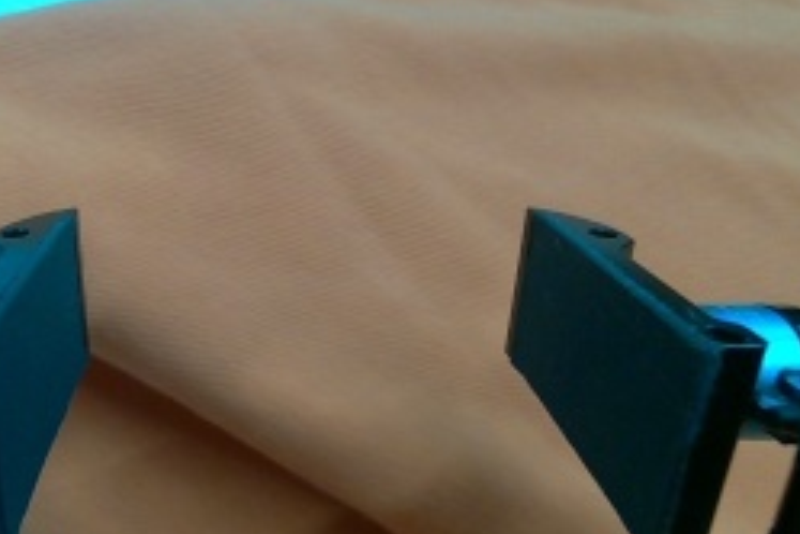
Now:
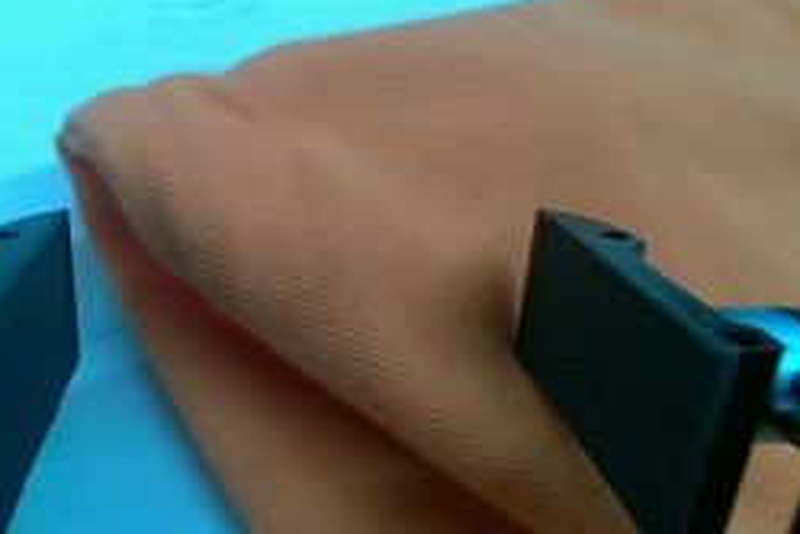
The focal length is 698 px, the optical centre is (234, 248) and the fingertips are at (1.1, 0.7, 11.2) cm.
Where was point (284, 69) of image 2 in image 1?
out of view
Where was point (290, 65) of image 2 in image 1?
out of view
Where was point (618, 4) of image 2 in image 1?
out of view
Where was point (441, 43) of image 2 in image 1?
[100, 14]
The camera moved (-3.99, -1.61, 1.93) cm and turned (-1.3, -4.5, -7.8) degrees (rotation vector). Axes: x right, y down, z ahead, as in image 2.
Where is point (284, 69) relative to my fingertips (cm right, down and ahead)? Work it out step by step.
Same point in image 1: out of view, so can't triangulate
Estimated depth ≈ 11.1 cm
Right of the camera = (x - centre x) · depth / focal length = (284 - 234) · 11.1 / 698 = 0.8 cm
Down from the camera = (y - centre y) · depth / focal length = (69 - 248) · 11.1 / 698 = -2.8 cm
From the fingertips = (right, down, depth) - fingertips = (0.8, -2.8, 11.1) - (1.1, 0.7, 11.2) = (-0.3, -3.5, -0.1) cm
Is that point where the fingertips would close? no
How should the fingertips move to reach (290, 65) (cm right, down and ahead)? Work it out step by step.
Same point in image 1: out of view, so can't triangulate
Estimated depth ≈ 11.2 cm
Right of the camera = (x - centre x) · depth / focal length = (290 - 234) · 11.2 / 698 = 0.9 cm
Down from the camera = (y - centre y) · depth / focal length = (65 - 248) · 11.2 / 698 = -2.9 cm
From the fingertips = (right, down, depth) - fingertips = (0.9, -2.9, 11.2) - (1.1, 0.7, 11.2) = (-0.2, -3.6, 0.0) cm
Is that point where the fingertips would close? no
